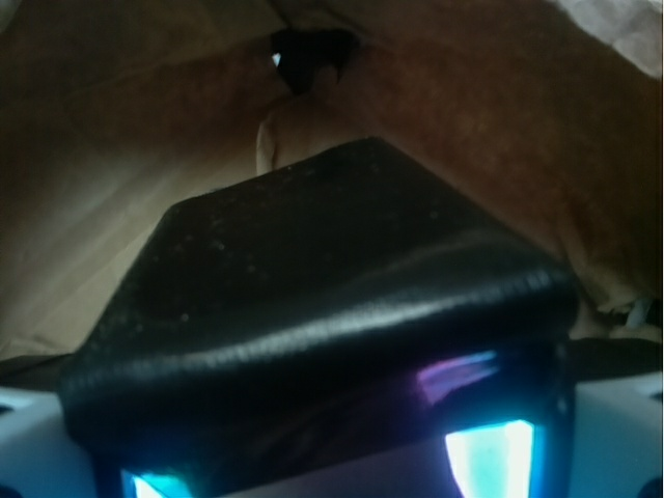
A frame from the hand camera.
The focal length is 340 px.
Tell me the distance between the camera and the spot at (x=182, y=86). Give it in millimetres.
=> 131 mm.
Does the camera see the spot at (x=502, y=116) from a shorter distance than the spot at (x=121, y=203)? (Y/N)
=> Y.
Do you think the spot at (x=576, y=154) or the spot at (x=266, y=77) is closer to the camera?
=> The spot at (x=576, y=154).
